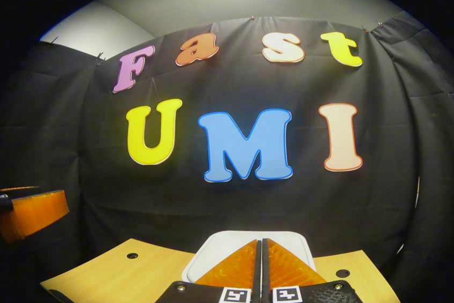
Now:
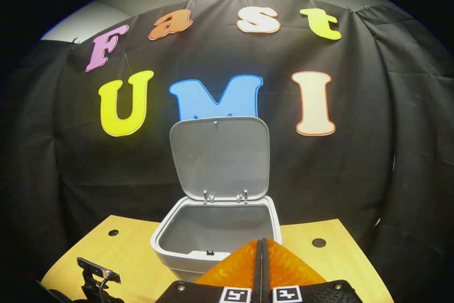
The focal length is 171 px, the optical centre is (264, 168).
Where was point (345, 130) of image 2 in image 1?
[371, 162]
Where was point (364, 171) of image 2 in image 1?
[389, 202]
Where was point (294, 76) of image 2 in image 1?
[321, 109]
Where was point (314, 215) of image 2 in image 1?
[340, 248]
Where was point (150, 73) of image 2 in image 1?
[179, 102]
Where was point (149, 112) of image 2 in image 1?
[177, 143]
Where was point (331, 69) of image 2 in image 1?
[356, 100]
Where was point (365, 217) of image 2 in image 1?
[389, 247]
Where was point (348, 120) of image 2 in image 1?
[374, 153]
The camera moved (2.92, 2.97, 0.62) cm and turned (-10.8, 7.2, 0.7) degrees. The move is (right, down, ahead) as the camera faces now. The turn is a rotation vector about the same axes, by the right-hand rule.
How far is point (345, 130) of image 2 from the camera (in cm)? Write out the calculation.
In image 1: (371, 162)
Lens distortion: too large to triangulate
Estimated depth ≈ 64.7 cm
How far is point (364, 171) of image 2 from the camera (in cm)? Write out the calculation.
In image 1: (389, 202)
Lens distortion: too large to triangulate
Estimated depth ≈ 70.0 cm
